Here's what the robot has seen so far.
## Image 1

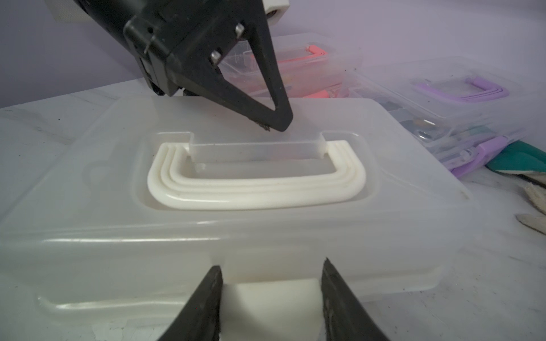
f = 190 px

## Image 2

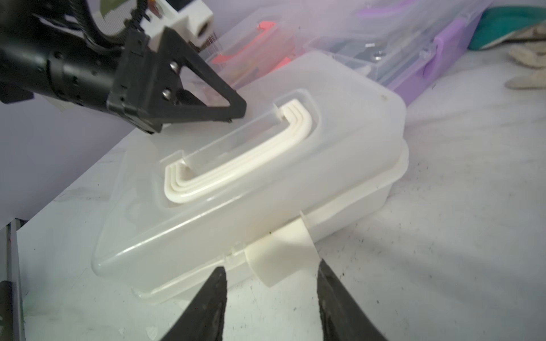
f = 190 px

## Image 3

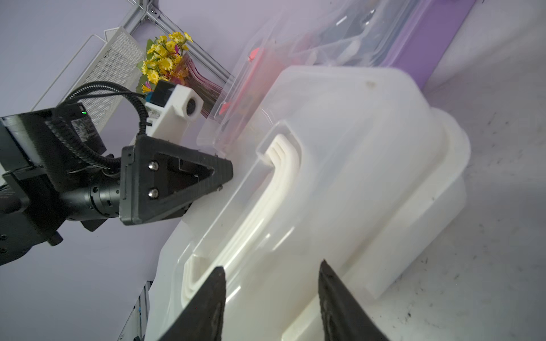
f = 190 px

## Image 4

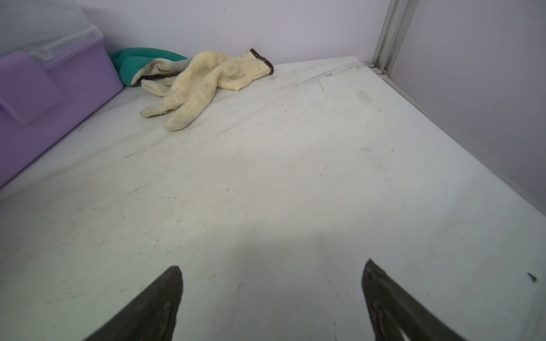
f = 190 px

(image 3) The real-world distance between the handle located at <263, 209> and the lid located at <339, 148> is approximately 2 inches.
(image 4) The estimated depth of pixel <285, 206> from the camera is 7 inches.
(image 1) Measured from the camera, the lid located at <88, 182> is 4 inches away.
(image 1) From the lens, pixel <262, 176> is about 5 inches away.
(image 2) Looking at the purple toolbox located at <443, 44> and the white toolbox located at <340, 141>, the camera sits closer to the white toolbox.
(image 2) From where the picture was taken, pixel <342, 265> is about 8 inches away.
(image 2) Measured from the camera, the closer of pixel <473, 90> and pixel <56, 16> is pixel <56, 16>.
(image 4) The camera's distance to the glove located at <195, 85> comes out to 13 inches.
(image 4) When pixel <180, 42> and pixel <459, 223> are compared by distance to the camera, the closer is pixel <459, 223>.
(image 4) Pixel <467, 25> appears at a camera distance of 11 inches.
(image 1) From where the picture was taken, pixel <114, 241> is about 3 inches away.
